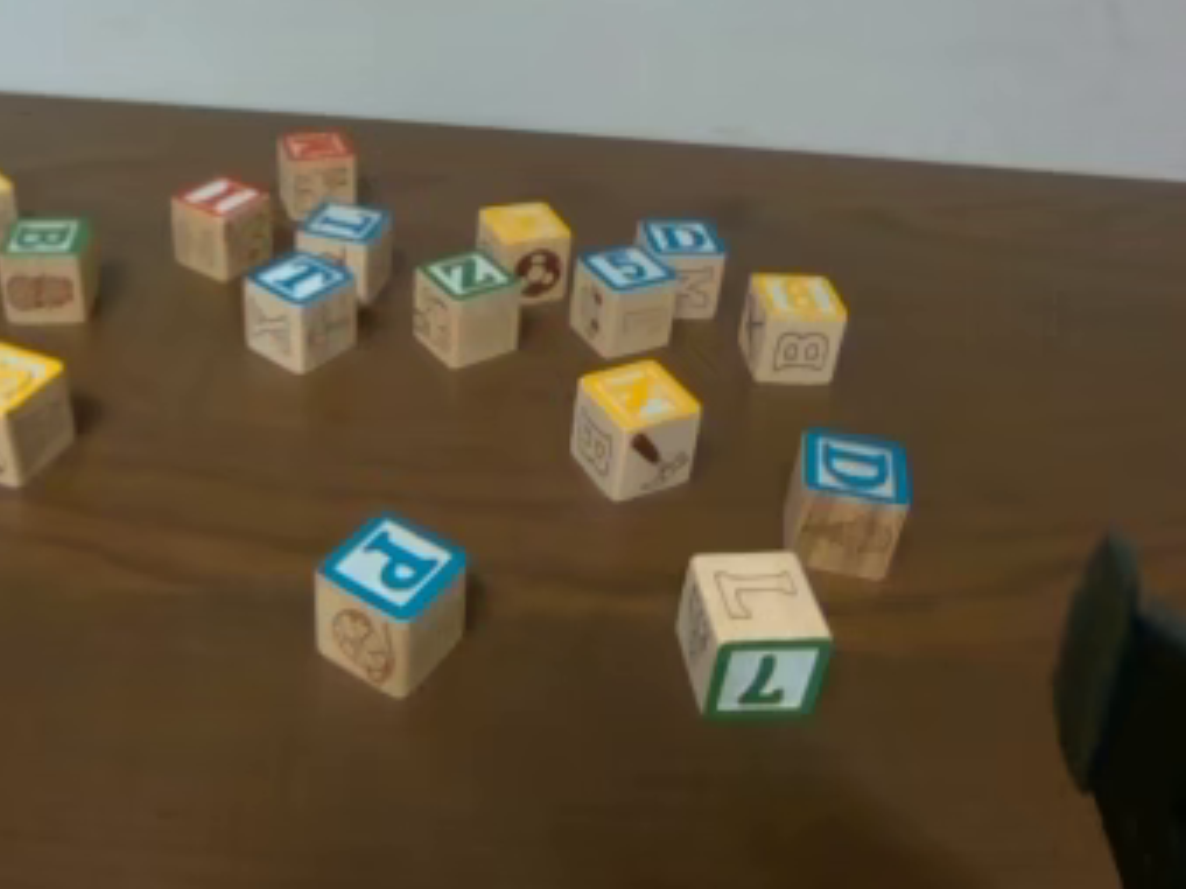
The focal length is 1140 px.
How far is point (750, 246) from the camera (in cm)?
52.3
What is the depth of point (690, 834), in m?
0.27
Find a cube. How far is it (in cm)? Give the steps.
Location: (397, 572)
Opposite edges: (355, 673), (425, 532)
Apparent size = sqrt((425 - 355)^2 + (673 - 532)^2) = 157 px
Real size: about 4.1 cm
Distance = focal length * real size / apparent size = 1140 * 4.1 / 157 = 29.8 cm
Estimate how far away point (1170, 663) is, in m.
0.08
